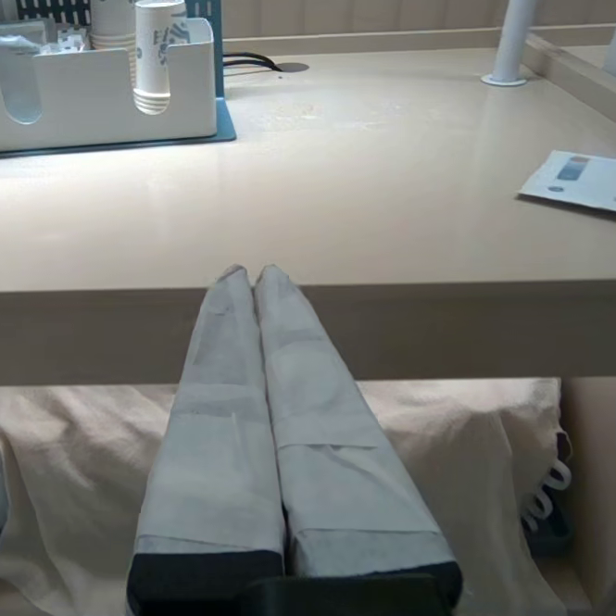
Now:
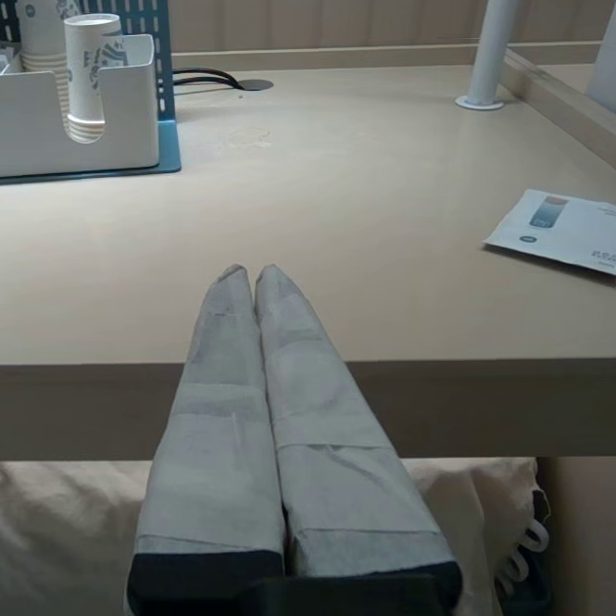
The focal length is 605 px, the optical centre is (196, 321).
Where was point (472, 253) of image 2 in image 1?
[505, 201]
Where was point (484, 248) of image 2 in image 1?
[516, 197]
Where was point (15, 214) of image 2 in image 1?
[93, 176]
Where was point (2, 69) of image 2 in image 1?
[79, 47]
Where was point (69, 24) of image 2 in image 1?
[140, 6]
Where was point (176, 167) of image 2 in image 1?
[231, 136]
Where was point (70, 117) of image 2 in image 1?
[138, 91]
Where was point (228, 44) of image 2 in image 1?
[266, 31]
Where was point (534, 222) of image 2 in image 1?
[560, 176]
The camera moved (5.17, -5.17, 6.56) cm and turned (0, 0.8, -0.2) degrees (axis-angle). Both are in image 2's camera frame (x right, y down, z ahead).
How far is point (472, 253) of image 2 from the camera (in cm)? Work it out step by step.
Same point in image 1: (505, 201)
Lens distortion: small
Corrected for the turn = (505, 201) rotated by (0, -0.8, 0.2) degrees = (495, 203)
Parallax in y = 203 - 253 = -50 px
Pixels from centre = 203 - 321 = -118 px
Depth = (focal length * move down - pixels from centre * move ahead) / parallax = (605 * (-5.17) - (-118) * 6.56) / (-50) = (-3127.85 - (-774.08)) / (-50) = -2353.77 / (-50) = 47.1 cm
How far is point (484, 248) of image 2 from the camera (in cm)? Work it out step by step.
Same point in image 1: (516, 197)
Lens distortion: small
Corrected for the turn = (516, 197) rotated by (0, -0.8, 0.2) degrees = (506, 199)
Parallax in y = 199 - 248 = -49 px
Pixels from centre = 199 - 321 = -122 px
Depth = (focal length * move down - pixels from centre * move ahead) / parallax = (605 * (-5.17) - (-122) * 6.56) / (-49) = (-3127.85 - (-800.32)) / (-49) = -2327.53 / (-49) = 47.5 cm
